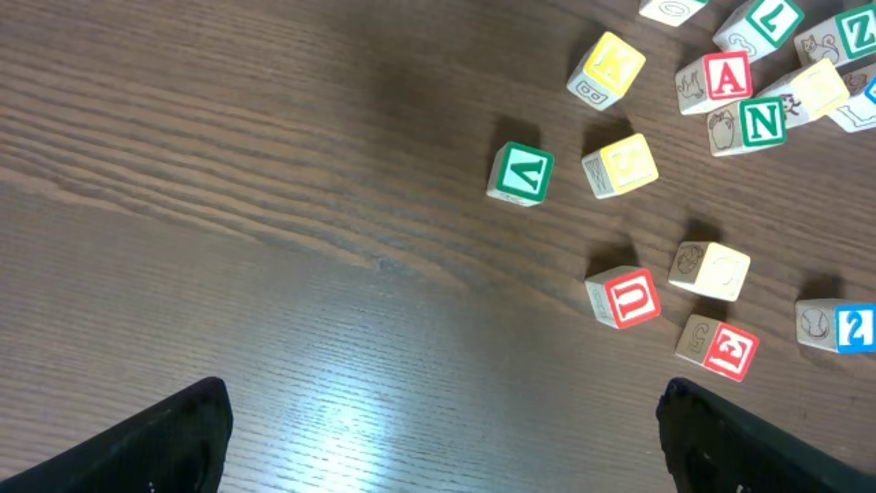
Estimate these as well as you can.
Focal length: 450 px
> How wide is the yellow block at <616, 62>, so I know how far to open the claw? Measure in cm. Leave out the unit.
3.1
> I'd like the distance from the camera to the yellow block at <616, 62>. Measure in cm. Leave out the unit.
26.7
